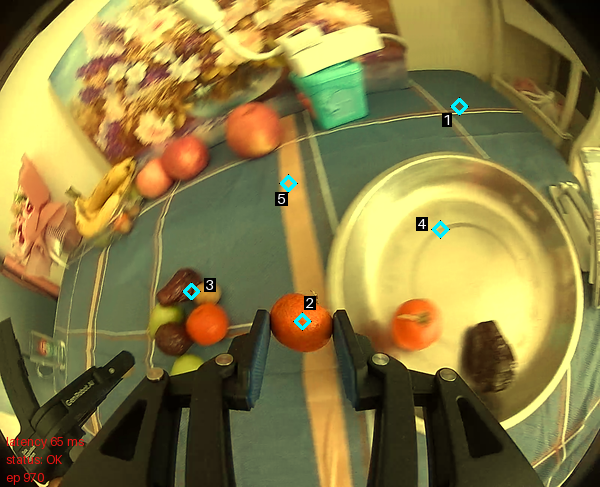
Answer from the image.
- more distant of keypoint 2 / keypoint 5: keypoint 5
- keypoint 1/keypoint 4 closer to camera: keypoint 4
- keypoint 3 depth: 21 centimeters
